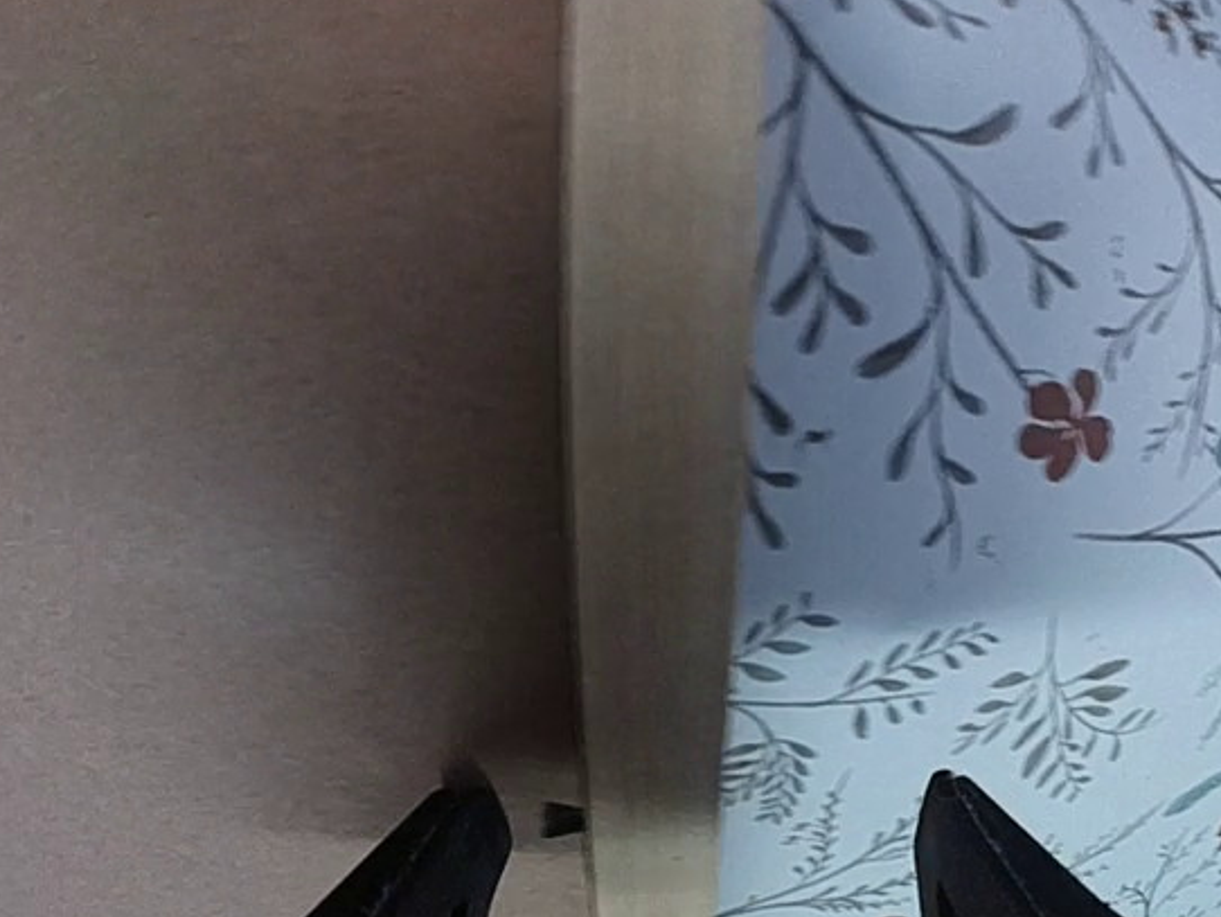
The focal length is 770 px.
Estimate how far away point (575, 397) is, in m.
0.08
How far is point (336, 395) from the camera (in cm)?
7.7
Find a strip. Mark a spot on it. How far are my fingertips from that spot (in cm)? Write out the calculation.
Where the fingertips would meet: at (699, 826), depth: about 9.3 cm
Strip: at (654, 463), depth: about 8.2 cm
Forward = object depth - fingertip depth = 8.2 - 9.3 = -1.1 cm
Right of the fingertips: about -0.5 cm
Down from the fingertips: about -4.9 cm
Total distance = sqrt(forward^2 + right^2 + down^2) = sqrt((-1.1)^2 + (-0.5)^2 + (-4.9)^2) = 5.0 cm
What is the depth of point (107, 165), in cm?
6.4
